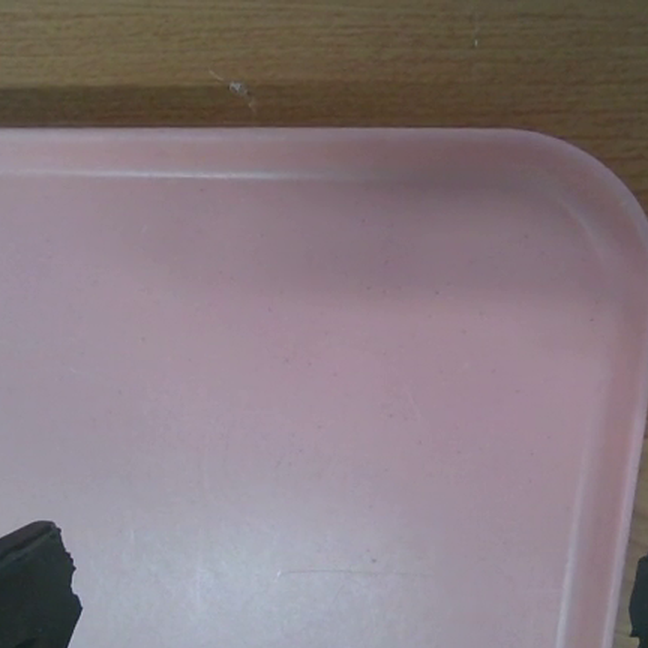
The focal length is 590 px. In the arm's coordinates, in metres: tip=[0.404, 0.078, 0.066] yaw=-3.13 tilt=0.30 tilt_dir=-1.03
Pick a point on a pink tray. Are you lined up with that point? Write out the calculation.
Pink tray: at (314, 381)
Spot straight below the gripper: (391, 455)
Gap right in the image ≈ -0.019 m
Gap up in the image ≈ 0.018 m
Image right, in the arm's axes = (cos(yaw), sin(yaw)) = (cos(-3.13), sin(-3.13)) = (-1.000, -0.012)
Image up, in the arm's axes = (-sin(yaw), cos(yaw)) = (0.012, -1.000)
Move = gap right * image right + gap up * image up = -0.019 * (-1.000, -0.012) + 0.018 * (0.012, -1.000) = (0.019, -0.018) m
New position = tip + move = (0.404, 0.078) + (0.019, -0.018) = (0.423, 0.060) m
Length of the move = sqrt(0.019^2 + (-0.018)^2) = 0.026 m
Lined up (within 0.02 m)? 0.026 >= 0.02, so no
